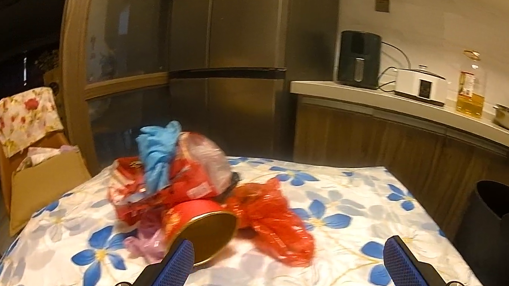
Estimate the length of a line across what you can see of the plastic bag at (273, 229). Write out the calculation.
Physical span ≈ 11.3 cm
Endpoints: (245, 184), (296, 266)
Span in the image = √((296 − 245)² + (266 − 184)²) = 97 px
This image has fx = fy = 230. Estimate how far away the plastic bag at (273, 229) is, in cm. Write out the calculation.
Depth = focal length × physical span / span in the image = 230 × 11.3 / 97 = 26.8 cm
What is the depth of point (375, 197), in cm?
42.4
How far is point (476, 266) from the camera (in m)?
0.25
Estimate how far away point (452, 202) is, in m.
0.76
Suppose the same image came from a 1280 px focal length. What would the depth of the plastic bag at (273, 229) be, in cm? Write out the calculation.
Depth = focal length × physical span / span in the image = 1280 × 11.3 / 97 = 149.1 cm
